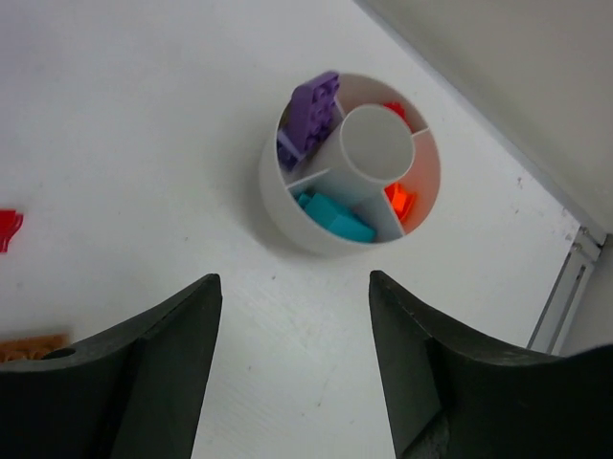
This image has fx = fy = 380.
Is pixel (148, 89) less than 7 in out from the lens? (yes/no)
no
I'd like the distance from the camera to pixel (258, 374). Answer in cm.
It's roughly 33.7 cm from the lens.
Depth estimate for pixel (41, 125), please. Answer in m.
Roughly 0.321 m.
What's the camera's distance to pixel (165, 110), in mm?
It's roughly 357 mm from the lens.
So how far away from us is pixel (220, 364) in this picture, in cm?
Its depth is about 32.9 cm.
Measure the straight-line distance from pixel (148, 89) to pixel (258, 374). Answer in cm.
Straight line: 28.4 cm.
